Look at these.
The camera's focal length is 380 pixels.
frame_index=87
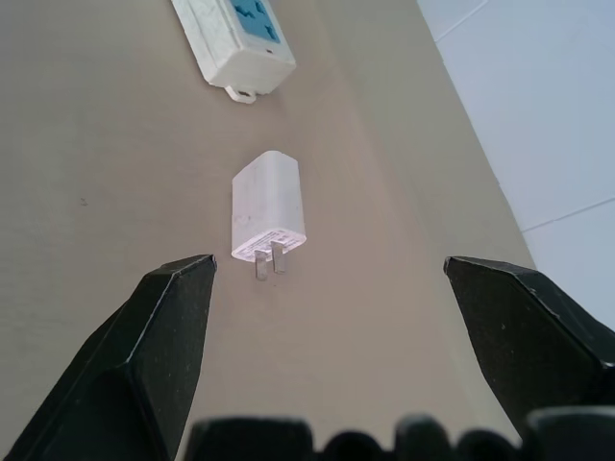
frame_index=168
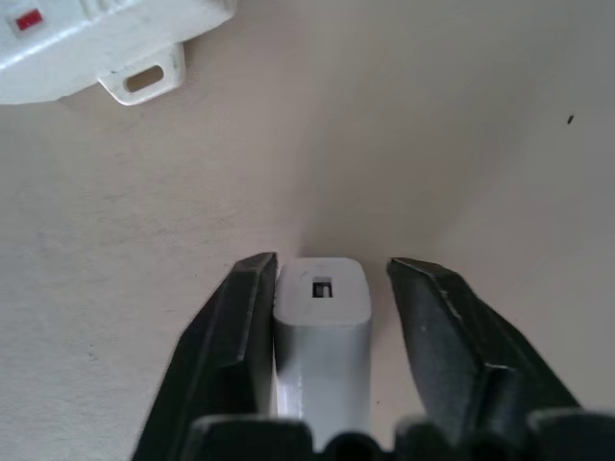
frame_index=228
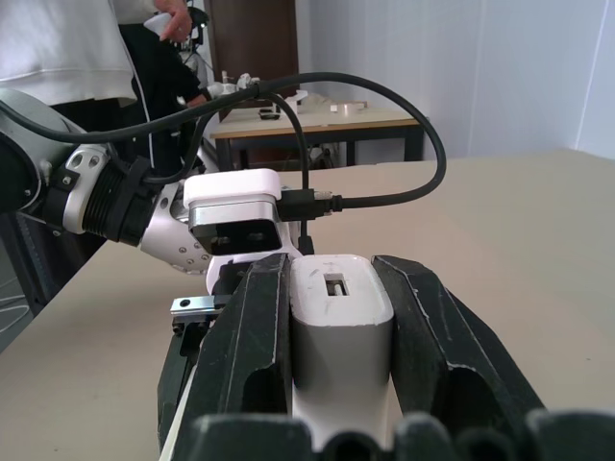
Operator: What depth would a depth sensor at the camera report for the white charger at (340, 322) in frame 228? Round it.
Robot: 0.08 m.
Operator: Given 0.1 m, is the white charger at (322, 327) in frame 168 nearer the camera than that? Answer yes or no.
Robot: Yes.
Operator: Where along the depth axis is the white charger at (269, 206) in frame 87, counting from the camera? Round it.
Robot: 0.18 m.
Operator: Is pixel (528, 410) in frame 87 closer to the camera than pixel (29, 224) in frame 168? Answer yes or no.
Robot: Yes.
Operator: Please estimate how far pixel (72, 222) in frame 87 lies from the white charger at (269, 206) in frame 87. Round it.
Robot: 0.08 m.
